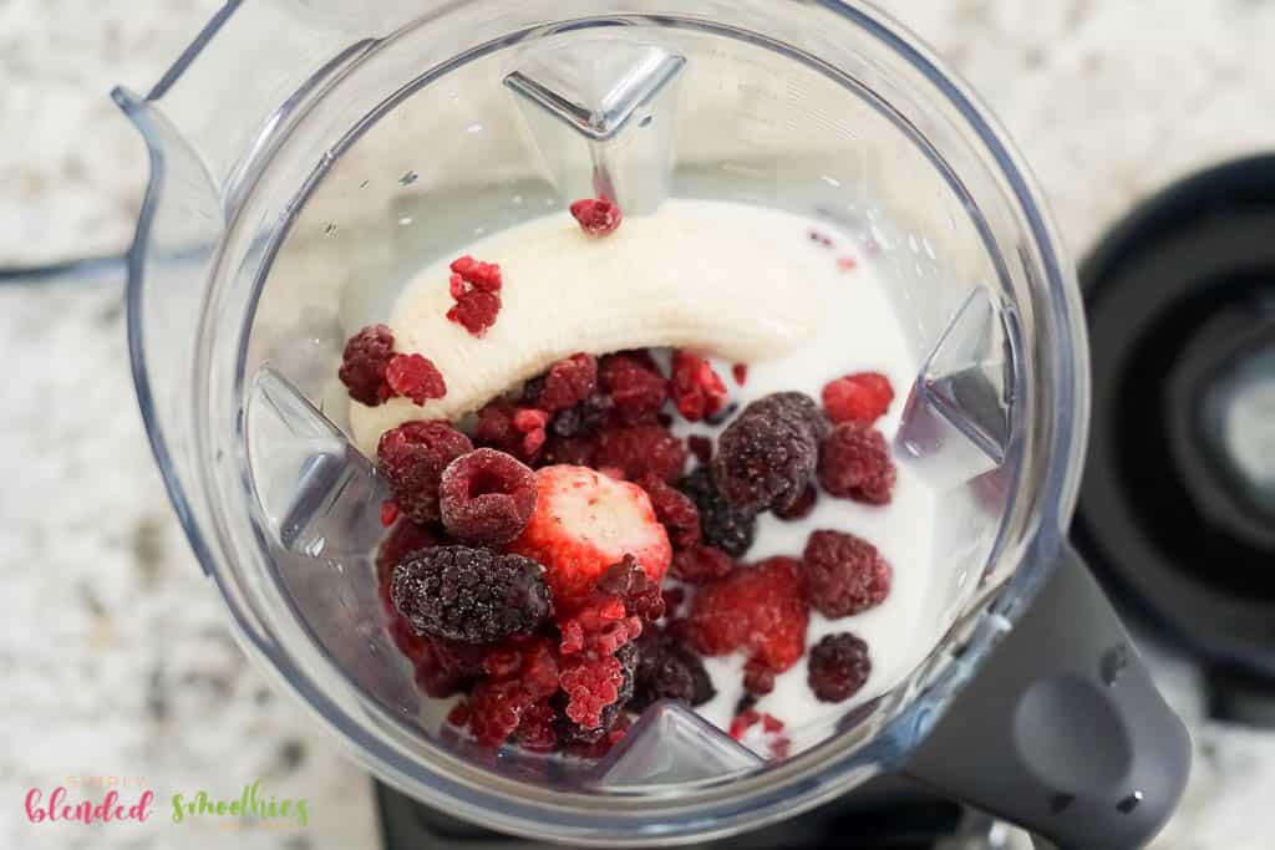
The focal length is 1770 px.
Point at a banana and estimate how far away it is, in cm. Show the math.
Location: (609, 300)
Opposite edges: (354, 403), (816, 254)
Apparent size = sqrt((816 - 354)^2 + (403 - 254)^2) = 485 px
True size ≈ 10.9 cm
Distance = focal length * true size / apparent size = 1770 * 10.9 / 485 = 39.8 cm
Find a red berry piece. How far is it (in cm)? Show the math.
Location: (755, 614)
Opposite edges: (691, 629), (804, 601)
Apparent size = sqrt((804 - 691)^2 + (629 - 601)^2) = 116 px
True size ≈ 2.5 cm
Distance = focal length * true size / apparent size = 1770 * 2.5 / 116 = 38.1 cm
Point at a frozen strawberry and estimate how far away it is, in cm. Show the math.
Location: (589, 530)
Opposite edges: (523, 529), (668, 537)
Apparent size = sqrt((668 - 523)^2 + (537 - 529)^2) = 145 px
True size ≈ 3.0 cm
Distance = focal length * true size / apparent size = 1770 * 3.0 / 145 = 36.6 cm
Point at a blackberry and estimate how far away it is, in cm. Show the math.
Location: (471, 594)
Opposite edges: (390, 586), (549, 600)
Apparent size = sqrt((549 - 390)^2 + (600 - 586)^2) = 160 px
True size ≈ 3.1 cm
Distance = focal length * true size / apparent size = 1770 * 3.1 / 160 = 34.3 cm
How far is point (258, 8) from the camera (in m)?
0.353
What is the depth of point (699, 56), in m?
0.399
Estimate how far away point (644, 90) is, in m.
0.403
